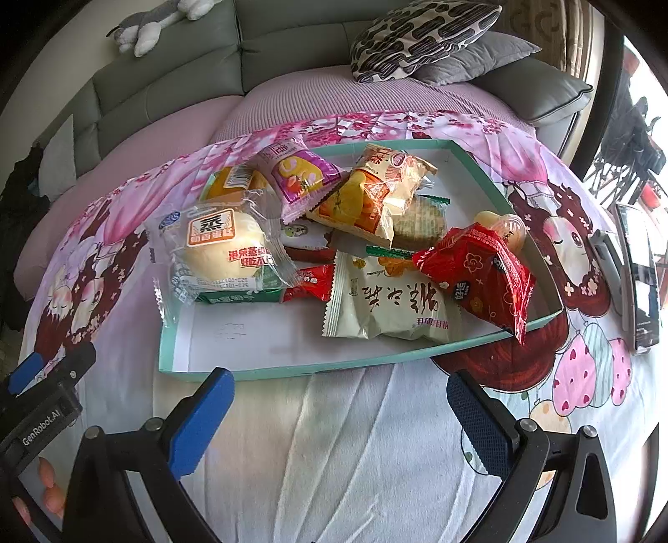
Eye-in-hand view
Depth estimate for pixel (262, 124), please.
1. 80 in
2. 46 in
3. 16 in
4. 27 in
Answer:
3. 16 in
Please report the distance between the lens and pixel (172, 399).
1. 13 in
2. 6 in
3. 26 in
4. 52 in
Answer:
2. 6 in
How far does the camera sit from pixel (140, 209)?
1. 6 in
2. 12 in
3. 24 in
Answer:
2. 12 in
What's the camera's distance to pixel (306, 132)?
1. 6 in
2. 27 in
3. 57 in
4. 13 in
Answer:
4. 13 in
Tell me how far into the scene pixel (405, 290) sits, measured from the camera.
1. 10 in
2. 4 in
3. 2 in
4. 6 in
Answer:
4. 6 in
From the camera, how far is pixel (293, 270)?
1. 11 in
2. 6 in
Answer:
2. 6 in
